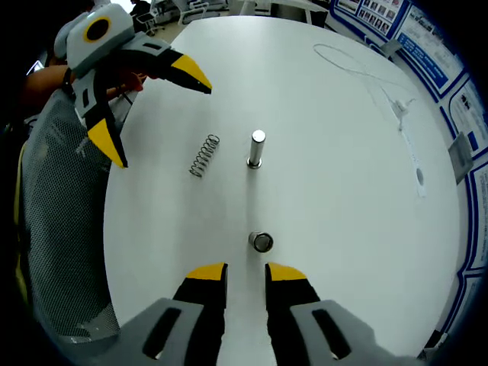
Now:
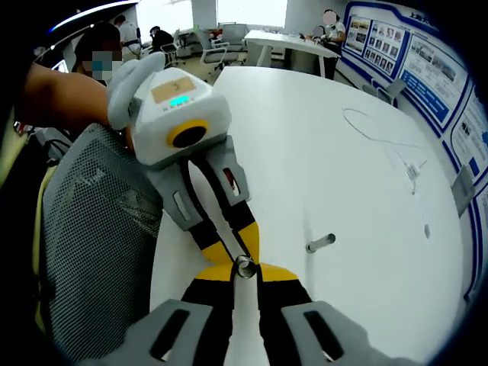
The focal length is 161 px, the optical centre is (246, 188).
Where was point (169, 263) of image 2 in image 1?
[117, 193]
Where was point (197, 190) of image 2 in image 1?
[144, 121]
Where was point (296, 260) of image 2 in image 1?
[236, 177]
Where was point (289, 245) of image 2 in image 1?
[227, 161]
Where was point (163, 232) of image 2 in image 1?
[114, 165]
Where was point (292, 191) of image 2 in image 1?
[236, 107]
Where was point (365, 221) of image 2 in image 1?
[332, 141]
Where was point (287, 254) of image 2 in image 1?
[224, 170]
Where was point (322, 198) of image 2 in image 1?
[272, 113]
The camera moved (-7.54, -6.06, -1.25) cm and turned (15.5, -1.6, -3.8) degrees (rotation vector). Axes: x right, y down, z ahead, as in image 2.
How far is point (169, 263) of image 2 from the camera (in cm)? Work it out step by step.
Match in image 1: (117, 193)
Lens distortion: too large to triangulate
Estimated depth ≈ 18.6 cm
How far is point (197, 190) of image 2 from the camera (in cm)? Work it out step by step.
Match in image 1: (144, 121)
Lens distortion: too large to triangulate
Estimated depth ≈ 24.4 cm
